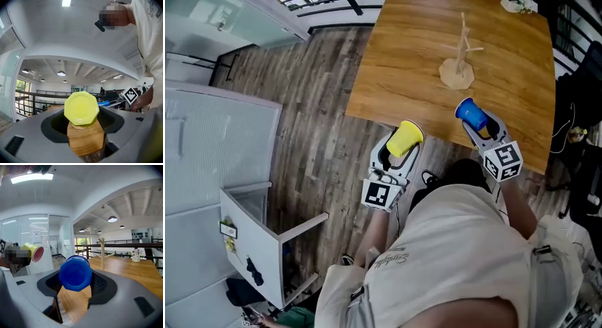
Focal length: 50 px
**Question:** Can you tell if the yellow cup seen at <34, 252> is more than 0.3m away from the camera?
**Answer:** no

**Question:** Camera distance of the mug tree seen at <102, 253>? Round it. Answer in a sentence.
**Answer:** It's roughly 0.3m from the lens.

**Question:** Which one's further back, the surface at <51, 264> or the surface at <109, 227>? Answer in a sentence.
**Answer:** It's the surface at <109, 227>.

**Question:** Compute the depth of the surface at <121, 235> in camera coordinates. Round it. Answer in a sentence.
**Answer:** The camera is 5.4m from the surface at <121, 235>.

**Question:** Please verify whether the lens is less than 0.6m from the surface at <43, 213>.
**Answer:** no

